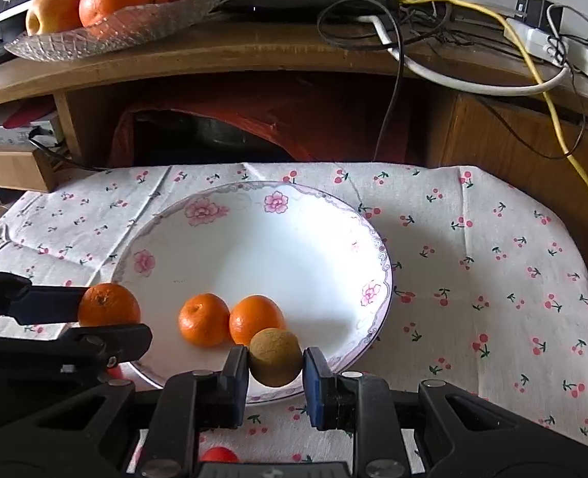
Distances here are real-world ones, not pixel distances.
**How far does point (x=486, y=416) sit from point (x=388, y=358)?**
About 0.162 m.

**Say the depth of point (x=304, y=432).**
I'd estimate 0.194 m.

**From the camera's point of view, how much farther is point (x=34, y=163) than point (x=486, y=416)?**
Just about 0.280 m.

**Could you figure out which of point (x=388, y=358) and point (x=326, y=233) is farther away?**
Point (x=326, y=233) lies farther out.

